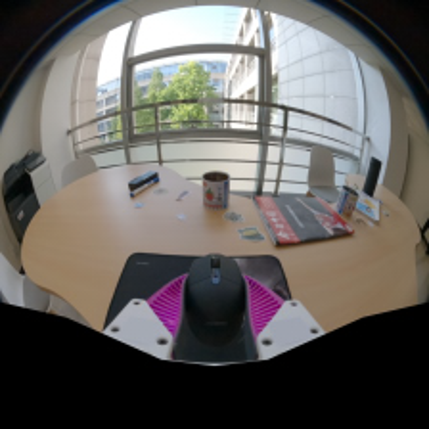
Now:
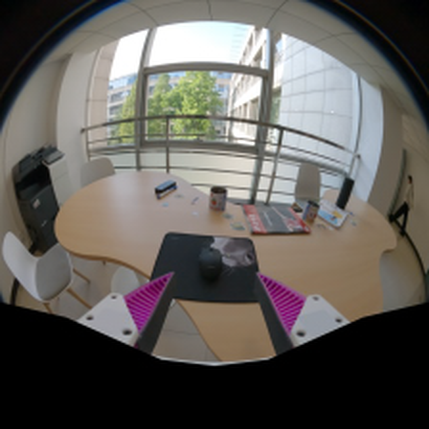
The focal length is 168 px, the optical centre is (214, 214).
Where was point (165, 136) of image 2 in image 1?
[155, 127]
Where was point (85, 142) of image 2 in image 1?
[71, 144]
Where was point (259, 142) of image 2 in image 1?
[262, 125]
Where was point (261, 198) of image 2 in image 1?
[268, 189]
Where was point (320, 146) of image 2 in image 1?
[329, 128]
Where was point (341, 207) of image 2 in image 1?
[370, 195]
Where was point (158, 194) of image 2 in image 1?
[131, 191]
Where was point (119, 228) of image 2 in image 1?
[74, 246]
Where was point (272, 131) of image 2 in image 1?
[276, 112]
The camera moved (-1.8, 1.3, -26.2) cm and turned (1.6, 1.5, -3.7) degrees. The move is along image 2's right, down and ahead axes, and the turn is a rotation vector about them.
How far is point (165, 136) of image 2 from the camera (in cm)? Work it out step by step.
In image 1: (155, 127)
Lens distortion: too large to triangulate
Depth ≈ 175.5 cm
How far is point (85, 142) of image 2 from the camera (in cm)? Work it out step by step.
In image 1: (71, 144)
Lens distortion: too large to triangulate
Depth ≈ 167.4 cm
